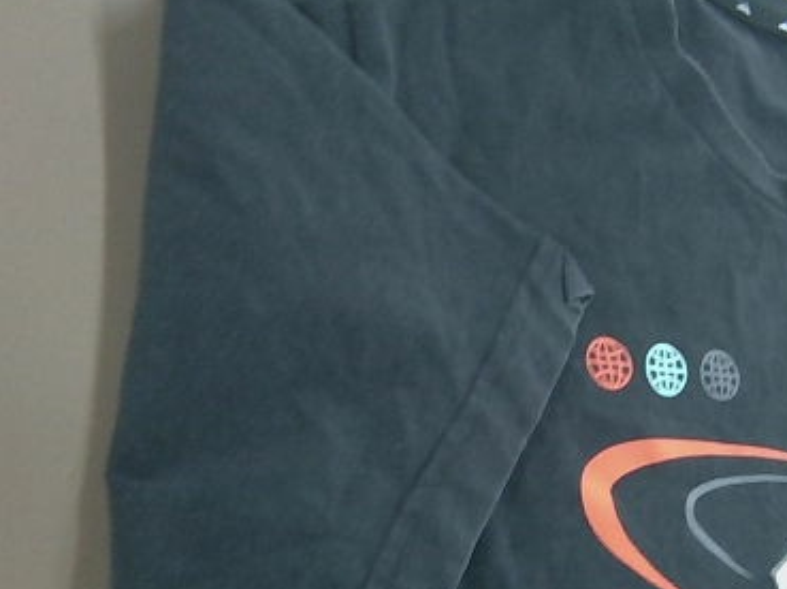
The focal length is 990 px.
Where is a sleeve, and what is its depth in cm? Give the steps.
Position in the image: (352, 327)
Opposite edges: (115, 427), (507, 471)
Size in pixels = sqrt((507 - 115)**2 + (471 - 427)**2) = 394 px
Real size ~ 10.5 cm
Distance from the camera = focal length * real size / size in pixels = 990 * 10.5 / 394 = 26.4 cm
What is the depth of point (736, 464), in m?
0.339
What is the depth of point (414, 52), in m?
0.301
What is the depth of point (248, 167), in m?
0.263
